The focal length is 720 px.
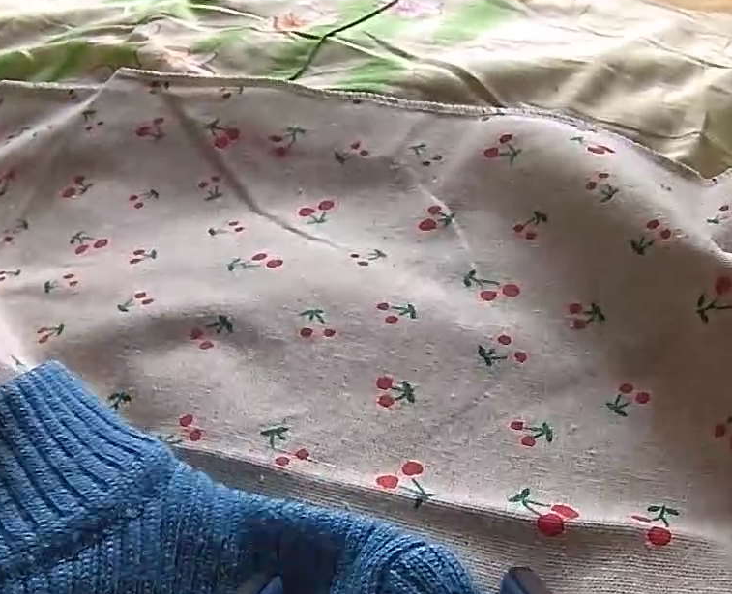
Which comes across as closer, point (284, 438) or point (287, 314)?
point (284, 438)

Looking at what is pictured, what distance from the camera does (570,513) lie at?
165 mm

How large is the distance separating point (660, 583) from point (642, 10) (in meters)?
0.427

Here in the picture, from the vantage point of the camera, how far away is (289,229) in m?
0.270

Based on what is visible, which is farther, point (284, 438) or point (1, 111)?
point (1, 111)

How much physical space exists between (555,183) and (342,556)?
0.169 metres

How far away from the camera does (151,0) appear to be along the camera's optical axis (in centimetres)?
53.0

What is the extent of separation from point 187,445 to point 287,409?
30mm

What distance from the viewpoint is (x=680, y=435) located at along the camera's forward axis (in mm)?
185

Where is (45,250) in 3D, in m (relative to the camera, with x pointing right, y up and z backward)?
(-0.131, 0.023, -0.276)

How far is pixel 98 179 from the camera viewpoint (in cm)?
30.5

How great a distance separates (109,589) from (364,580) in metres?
0.048

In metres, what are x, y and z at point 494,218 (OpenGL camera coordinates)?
(0.046, 0.029, -0.260)

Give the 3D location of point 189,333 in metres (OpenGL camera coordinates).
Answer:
(-0.055, -0.010, -0.220)

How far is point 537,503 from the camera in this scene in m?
0.169

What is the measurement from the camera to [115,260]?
0.261m

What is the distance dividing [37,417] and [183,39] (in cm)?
30.2

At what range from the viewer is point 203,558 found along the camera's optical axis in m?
0.126

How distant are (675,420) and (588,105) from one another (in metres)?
0.178

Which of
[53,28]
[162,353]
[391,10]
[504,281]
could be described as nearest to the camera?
[162,353]

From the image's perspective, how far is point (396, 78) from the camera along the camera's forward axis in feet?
1.081

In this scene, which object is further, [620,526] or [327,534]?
[620,526]

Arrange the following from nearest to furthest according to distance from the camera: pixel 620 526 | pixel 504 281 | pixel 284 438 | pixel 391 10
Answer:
pixel 620 526, pixel 284 438, pixel 504 281, pixel 391 10
